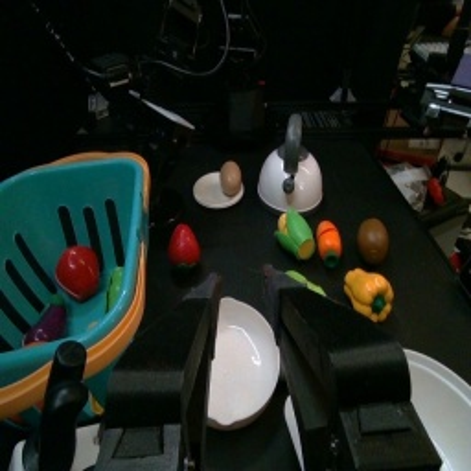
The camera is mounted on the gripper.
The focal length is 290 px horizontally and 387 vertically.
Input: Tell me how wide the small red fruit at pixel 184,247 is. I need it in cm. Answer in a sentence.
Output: To grasp the small red fruit at pixel 184,247, the gripper must open about 3.9 cm.
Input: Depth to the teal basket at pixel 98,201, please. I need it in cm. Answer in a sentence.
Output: The teal basket at pixel 98,201 sits 39.3 cm from the camera.
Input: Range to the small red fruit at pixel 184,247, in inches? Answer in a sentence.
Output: The small red fruit at pixel 184,247 sits 16.1 in from the camera.
